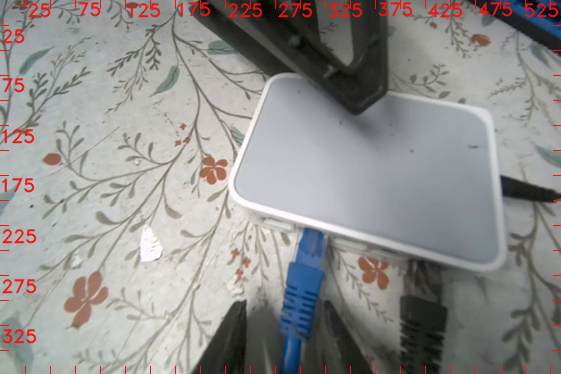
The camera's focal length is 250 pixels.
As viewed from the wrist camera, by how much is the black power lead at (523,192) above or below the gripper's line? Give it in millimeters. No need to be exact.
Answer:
30 mm up
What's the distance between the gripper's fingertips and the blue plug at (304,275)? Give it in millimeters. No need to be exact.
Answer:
20 mm
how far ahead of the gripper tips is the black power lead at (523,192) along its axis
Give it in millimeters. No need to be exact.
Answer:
32 mm
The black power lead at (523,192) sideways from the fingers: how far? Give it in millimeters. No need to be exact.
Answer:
109 mm to the right
